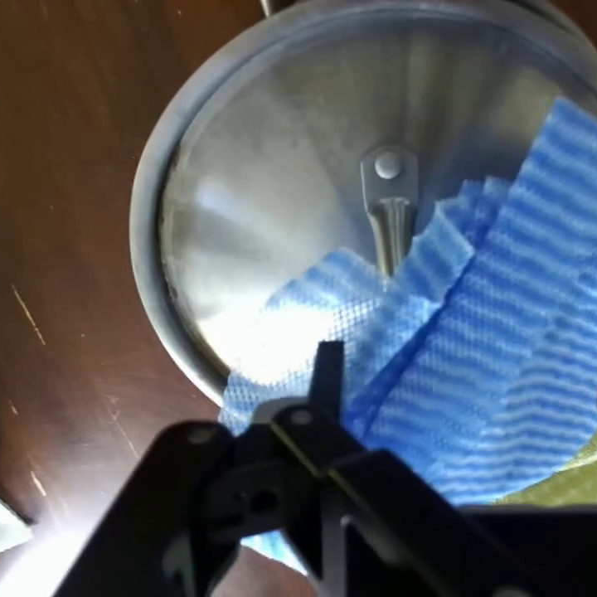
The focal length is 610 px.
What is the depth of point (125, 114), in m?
0.284
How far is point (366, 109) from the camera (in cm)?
19.2
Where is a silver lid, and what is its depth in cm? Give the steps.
Pixel: (354, 77)
Endpoints: (132, 260), (590, 47)
Apparent size = sqrt((590 - 132)^2 + (260 - 47)^2) = 505 px
Actual size: about 17.0 cm
Distance = focal length * actual size / apparent size = 610 * 17.0 / 505 = 20.5 cm
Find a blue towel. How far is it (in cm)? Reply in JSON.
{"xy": [556, 264], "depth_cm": 18.2}
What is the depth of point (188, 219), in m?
0.220
